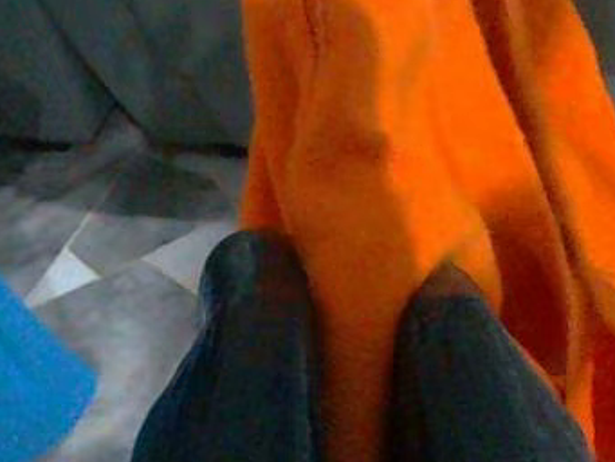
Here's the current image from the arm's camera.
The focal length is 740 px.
Of the spot at pixel [168, 406] and the spot at pixel [125, 237], which has the smaller depth?
=> The spot at pixel [168, 406].
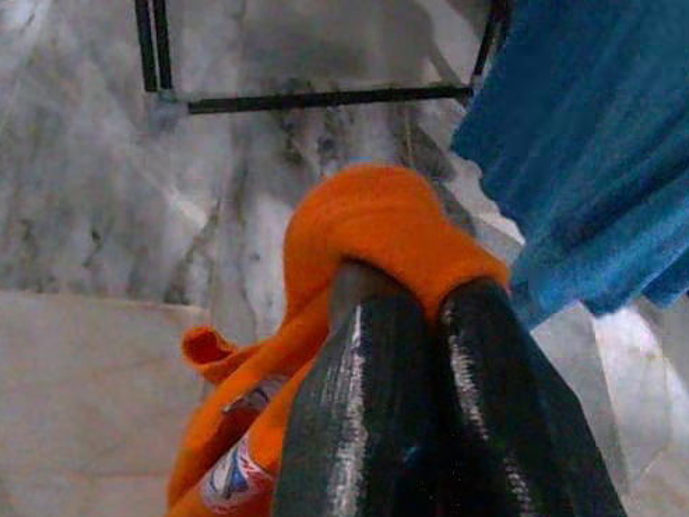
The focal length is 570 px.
Of the spot at pixel [158, 118] and the spot at pixel [464, 256], which has the smaller depth?
=> The spot at pixel [464, 256].
